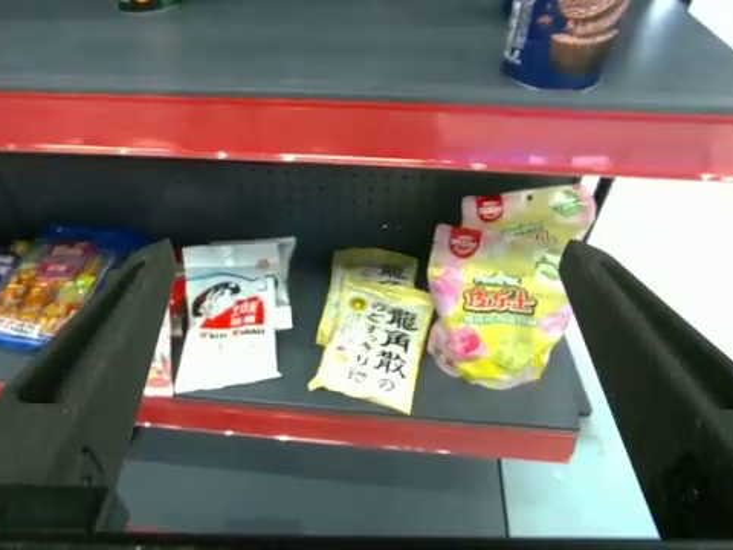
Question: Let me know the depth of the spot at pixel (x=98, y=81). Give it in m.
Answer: It's 0.339 m away.

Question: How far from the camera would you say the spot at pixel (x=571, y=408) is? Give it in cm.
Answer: The spot at pixel (x=571, y=408) sits about 66.4 cm away.

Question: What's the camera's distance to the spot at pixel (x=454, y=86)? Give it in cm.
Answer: Looks like 34.2 cm.

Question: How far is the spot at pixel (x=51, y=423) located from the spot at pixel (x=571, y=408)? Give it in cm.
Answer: Estimated: 68.4 cm.

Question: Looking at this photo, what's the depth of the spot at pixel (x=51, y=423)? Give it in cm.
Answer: Its depth is about 7.1 cm.

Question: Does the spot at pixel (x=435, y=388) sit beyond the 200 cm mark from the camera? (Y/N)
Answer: N

